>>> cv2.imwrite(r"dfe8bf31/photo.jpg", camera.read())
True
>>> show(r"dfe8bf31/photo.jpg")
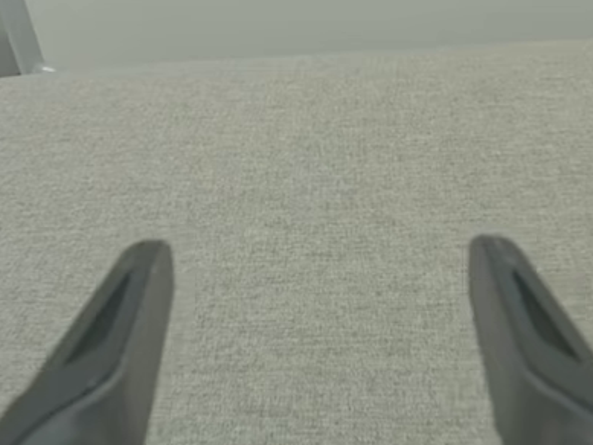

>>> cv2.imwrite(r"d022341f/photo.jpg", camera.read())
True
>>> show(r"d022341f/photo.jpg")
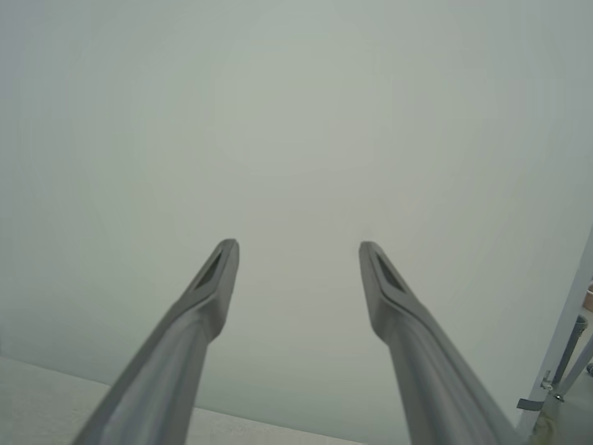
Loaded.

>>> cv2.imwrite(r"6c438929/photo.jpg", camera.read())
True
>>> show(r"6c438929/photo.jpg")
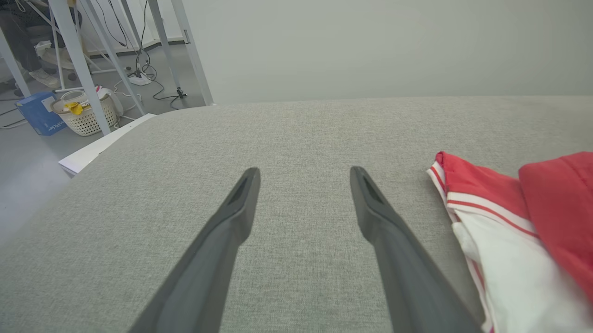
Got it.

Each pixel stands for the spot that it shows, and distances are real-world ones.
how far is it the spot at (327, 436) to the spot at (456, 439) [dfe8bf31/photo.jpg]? 3.4 cm.
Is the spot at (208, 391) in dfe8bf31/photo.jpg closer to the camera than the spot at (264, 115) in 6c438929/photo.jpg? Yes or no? Yes.
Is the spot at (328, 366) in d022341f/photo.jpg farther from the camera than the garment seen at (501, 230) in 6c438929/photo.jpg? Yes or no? Yes.
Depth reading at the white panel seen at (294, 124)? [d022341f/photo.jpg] 45.4 cm.
